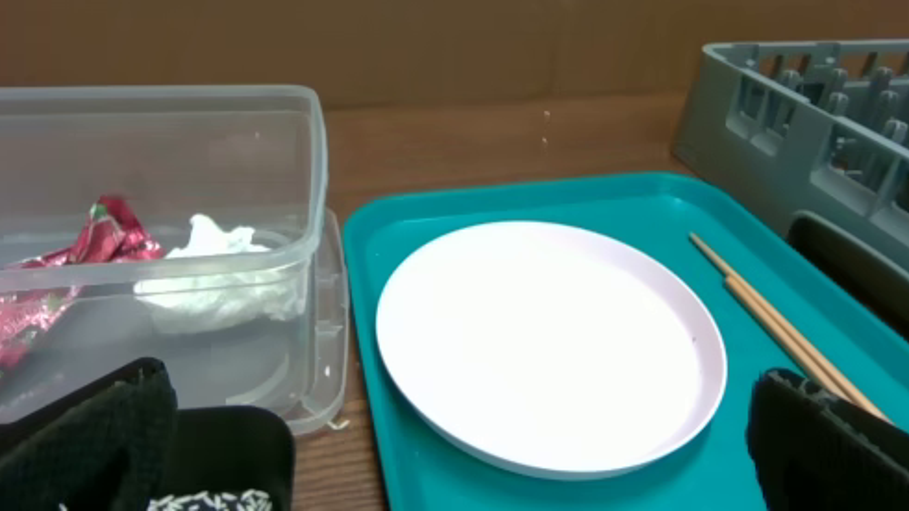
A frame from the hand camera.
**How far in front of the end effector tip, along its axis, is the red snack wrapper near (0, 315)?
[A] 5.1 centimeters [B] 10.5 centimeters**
[B]

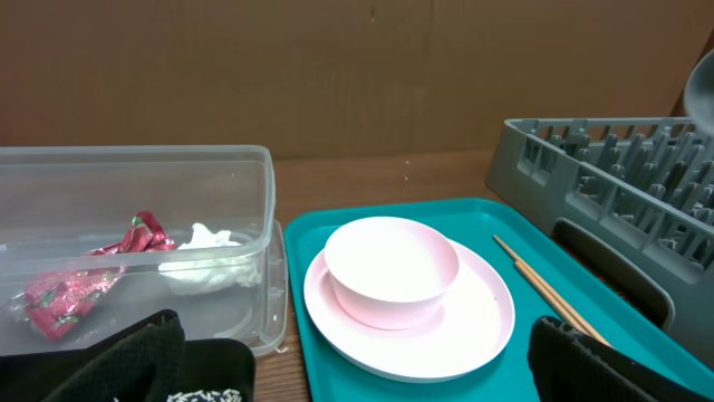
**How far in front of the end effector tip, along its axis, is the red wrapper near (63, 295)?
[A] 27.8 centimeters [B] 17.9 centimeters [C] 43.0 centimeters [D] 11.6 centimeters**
[D]

